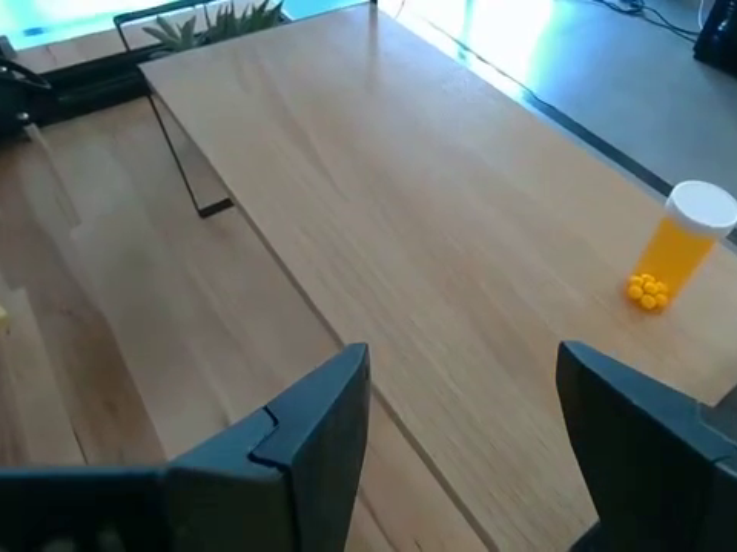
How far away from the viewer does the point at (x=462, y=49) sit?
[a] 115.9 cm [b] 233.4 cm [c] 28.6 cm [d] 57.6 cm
b
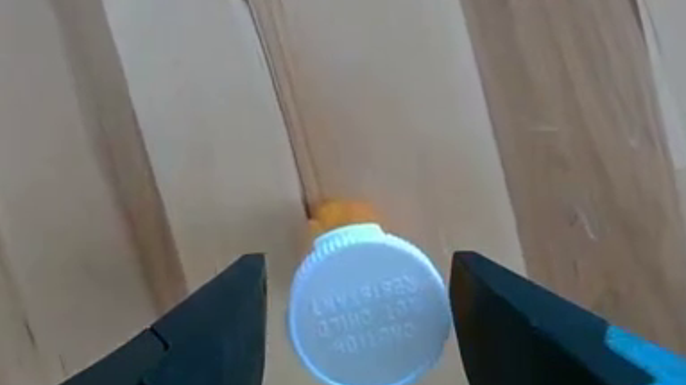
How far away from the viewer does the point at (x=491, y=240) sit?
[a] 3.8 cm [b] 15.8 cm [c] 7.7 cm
b
